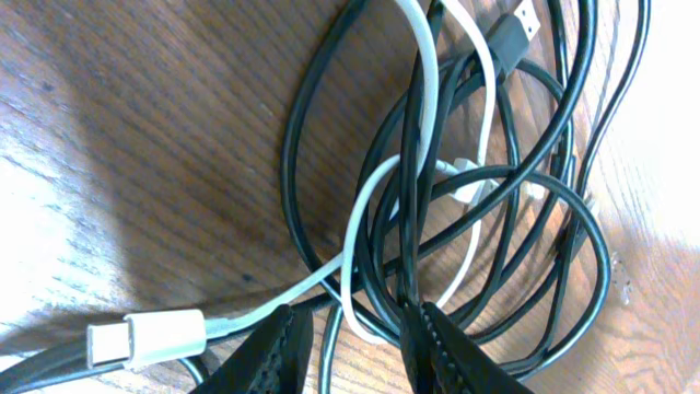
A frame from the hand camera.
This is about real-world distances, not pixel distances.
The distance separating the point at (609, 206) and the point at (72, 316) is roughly 279 millimetres.
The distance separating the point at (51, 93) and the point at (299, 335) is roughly 76 millimetres.
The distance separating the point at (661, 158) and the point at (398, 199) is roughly 265 millimetres.
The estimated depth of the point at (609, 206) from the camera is 231 millimetres.
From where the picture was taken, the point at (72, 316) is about 85 millimetres away.
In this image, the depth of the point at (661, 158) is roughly 258 millimetres.
